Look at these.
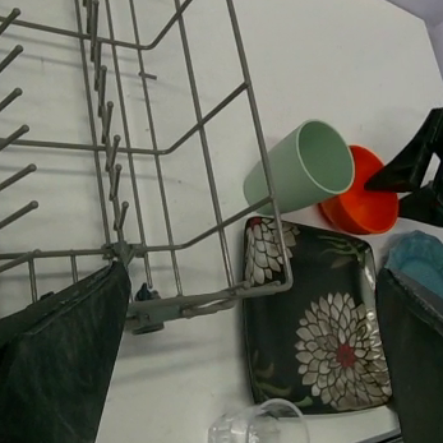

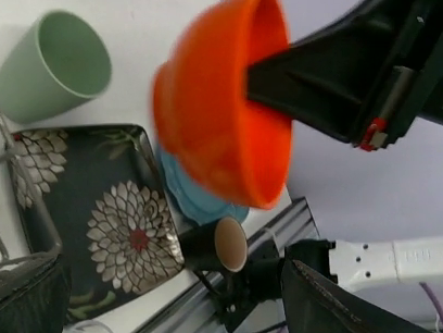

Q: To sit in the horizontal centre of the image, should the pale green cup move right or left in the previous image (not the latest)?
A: left
